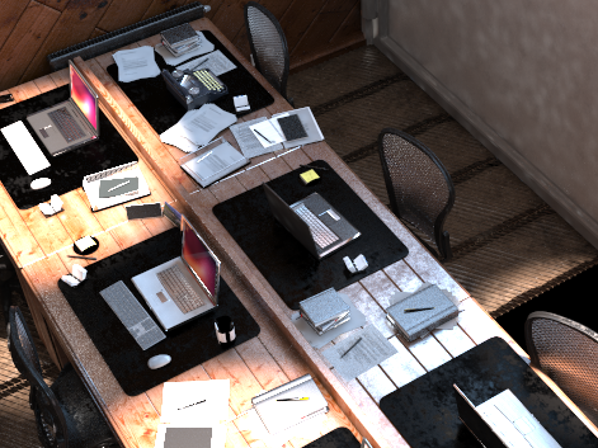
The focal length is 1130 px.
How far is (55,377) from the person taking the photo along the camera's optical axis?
608 centimetres

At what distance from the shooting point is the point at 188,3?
7052 millimetres

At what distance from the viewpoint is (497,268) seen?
253 inches

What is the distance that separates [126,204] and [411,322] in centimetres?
169

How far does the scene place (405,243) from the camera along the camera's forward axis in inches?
220

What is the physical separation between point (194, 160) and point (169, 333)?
118cm

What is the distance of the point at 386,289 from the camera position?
5.39 m

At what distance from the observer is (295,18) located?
7.58 metres

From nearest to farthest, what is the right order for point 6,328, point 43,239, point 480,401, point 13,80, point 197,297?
point 480,401 → point 197,297 → point 43,239 → point 6,328 → point 13,80

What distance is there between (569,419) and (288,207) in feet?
5.41

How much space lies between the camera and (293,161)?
239 inches

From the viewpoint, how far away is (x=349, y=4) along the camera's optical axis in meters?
7.75

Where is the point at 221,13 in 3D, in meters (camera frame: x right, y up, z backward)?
(-0.49, 1.34, -7.23)

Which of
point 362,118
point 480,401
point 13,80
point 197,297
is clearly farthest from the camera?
point 362,118

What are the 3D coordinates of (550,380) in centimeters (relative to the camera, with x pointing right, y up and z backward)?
(112, -70, -497)

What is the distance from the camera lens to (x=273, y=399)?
491cm

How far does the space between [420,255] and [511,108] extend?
170 centimetres

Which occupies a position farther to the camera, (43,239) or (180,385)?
(43,239)

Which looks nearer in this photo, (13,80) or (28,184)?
(28,184)

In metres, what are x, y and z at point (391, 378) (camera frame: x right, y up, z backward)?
(0.42, -0.69, -5.02)

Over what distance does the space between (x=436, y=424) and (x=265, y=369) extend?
82 centimetres

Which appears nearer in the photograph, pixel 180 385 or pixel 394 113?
pixel 180 385

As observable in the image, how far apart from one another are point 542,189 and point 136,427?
3.05 meters
